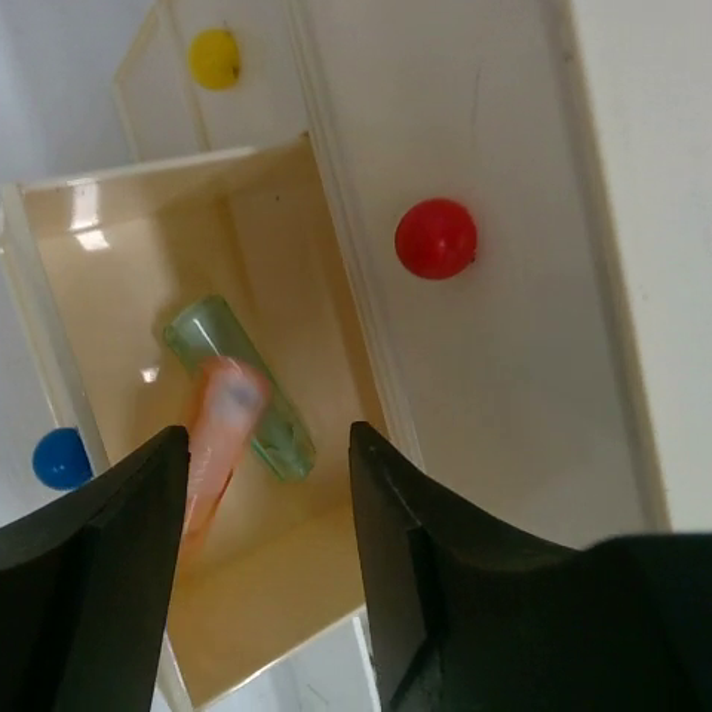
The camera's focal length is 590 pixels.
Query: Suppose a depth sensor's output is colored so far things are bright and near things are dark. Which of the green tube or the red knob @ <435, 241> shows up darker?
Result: The red knob.
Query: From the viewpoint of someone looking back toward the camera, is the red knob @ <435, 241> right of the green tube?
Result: No.
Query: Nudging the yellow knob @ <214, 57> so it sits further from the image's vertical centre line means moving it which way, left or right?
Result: Left.
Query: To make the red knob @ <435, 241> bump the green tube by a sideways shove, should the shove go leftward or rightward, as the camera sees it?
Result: Leftward.
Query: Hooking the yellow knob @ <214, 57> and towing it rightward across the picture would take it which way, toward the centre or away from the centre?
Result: Toward the centre.
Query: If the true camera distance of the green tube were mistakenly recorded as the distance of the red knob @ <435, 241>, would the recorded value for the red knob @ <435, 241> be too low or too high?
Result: Too high.
